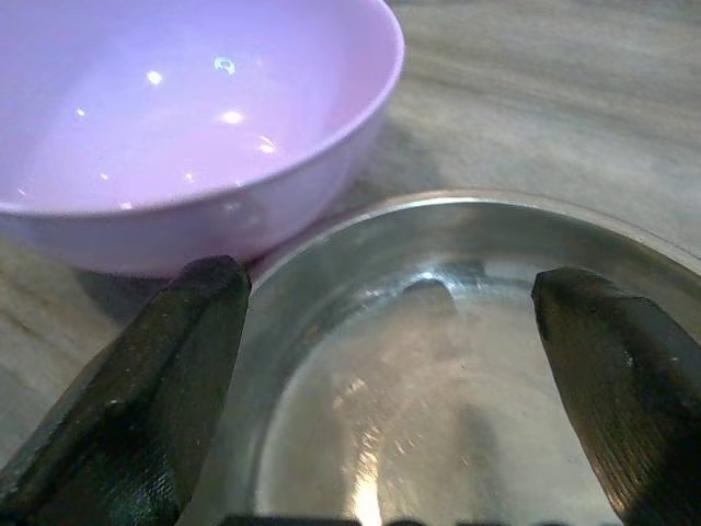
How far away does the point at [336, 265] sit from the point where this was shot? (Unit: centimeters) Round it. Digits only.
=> 13
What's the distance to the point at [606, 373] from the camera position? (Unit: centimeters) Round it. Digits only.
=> 7
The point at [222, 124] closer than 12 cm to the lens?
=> No.
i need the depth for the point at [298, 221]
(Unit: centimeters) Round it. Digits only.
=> 12
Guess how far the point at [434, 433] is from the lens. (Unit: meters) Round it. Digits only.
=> 0.12
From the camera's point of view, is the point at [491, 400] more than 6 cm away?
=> Yes.
